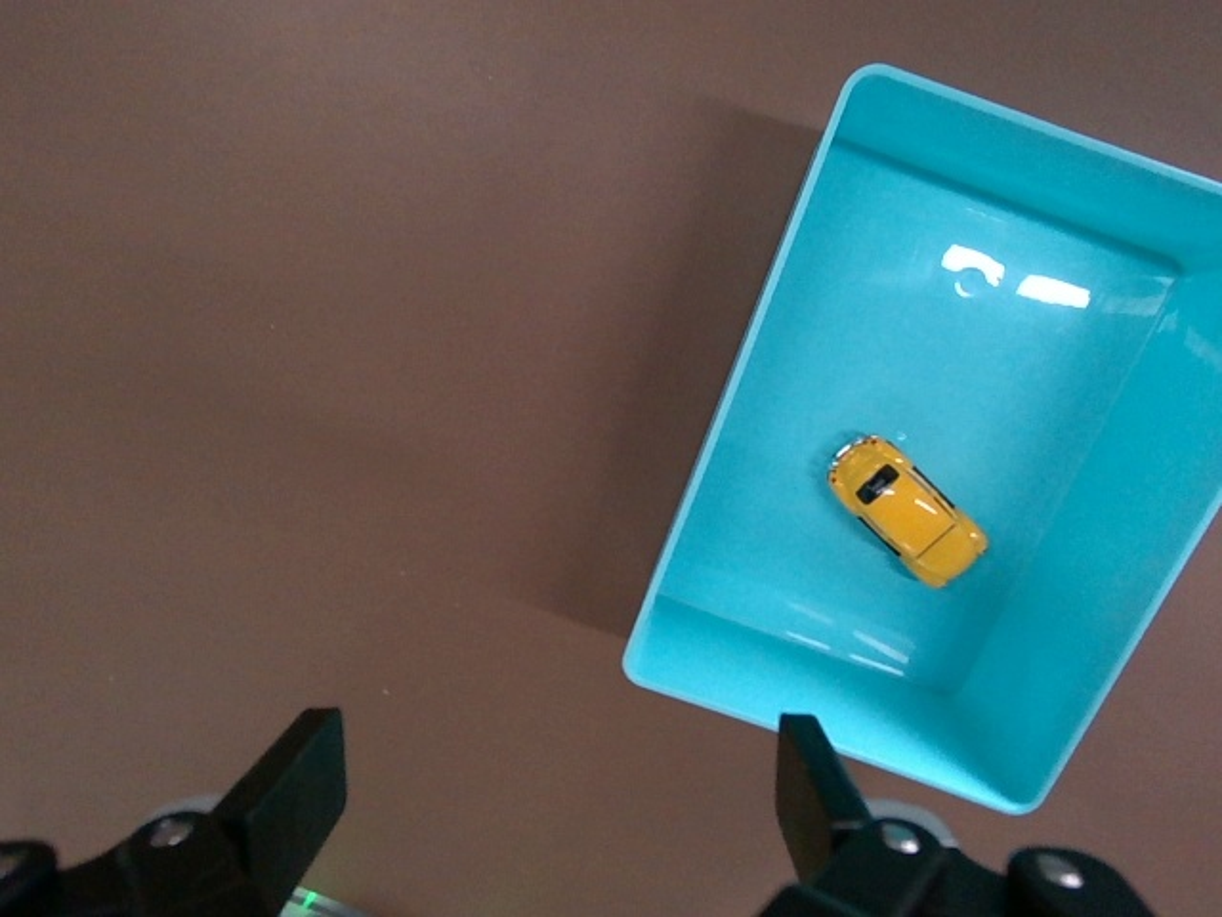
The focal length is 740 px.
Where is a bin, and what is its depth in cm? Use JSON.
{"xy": [736, 459], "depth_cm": 46.8}
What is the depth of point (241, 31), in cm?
42.8
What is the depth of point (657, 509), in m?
0.48
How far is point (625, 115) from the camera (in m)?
0.42
